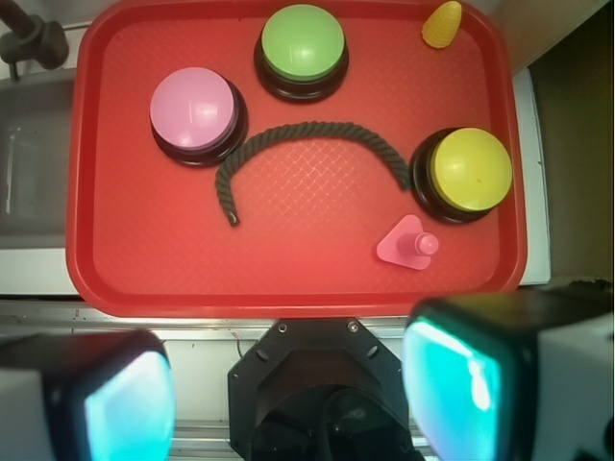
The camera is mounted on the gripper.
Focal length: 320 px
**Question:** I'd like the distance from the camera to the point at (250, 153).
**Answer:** roughly 283 millimetres

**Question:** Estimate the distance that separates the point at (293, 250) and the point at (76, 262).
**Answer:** roughly 188 millimetres

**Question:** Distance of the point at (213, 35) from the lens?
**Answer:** roughly 298 millimetres

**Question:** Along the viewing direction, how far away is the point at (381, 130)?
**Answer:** roughly 293 millimetres

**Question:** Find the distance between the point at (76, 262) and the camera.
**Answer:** roughly 264 millimetres

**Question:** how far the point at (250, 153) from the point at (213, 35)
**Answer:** roughly 128 millimetres

